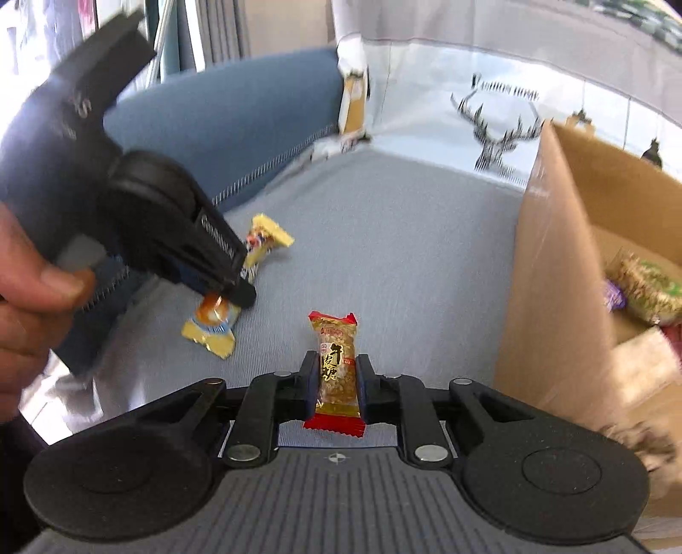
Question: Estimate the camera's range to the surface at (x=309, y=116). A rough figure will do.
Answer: 41 centimetres.

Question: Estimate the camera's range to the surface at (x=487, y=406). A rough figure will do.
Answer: 8 centimetres.

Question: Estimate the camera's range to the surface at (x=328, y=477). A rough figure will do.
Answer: 5 centimetres.

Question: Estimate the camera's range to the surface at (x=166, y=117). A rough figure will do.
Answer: 23 centimetres.

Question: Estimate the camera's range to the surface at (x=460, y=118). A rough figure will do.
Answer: 47 centimetres.

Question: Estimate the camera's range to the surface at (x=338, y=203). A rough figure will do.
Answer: 36 centimetres.

